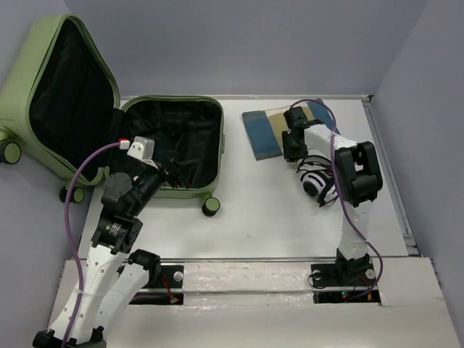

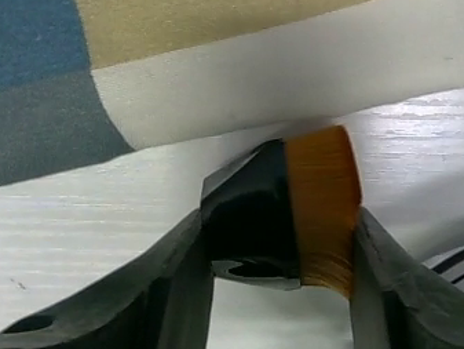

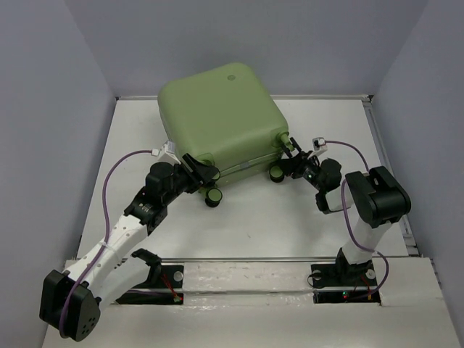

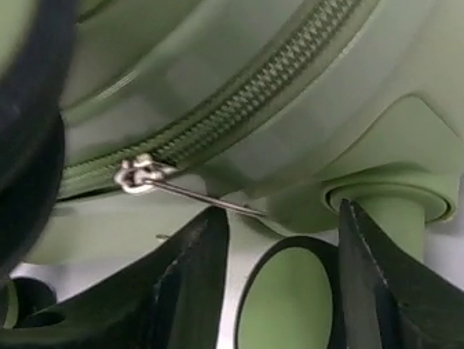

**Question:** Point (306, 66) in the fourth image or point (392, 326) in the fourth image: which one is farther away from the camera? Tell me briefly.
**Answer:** Farther: point (306, 66) in the fourth image

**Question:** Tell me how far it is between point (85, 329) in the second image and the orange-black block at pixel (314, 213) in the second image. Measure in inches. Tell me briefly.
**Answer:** roughly 2.6 inches

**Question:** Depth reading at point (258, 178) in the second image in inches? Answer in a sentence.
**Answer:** The camera is 5.1 inches from point (258, 178) in the second image.

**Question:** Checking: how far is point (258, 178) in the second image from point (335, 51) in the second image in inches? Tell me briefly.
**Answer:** Close to 1.4 inches.

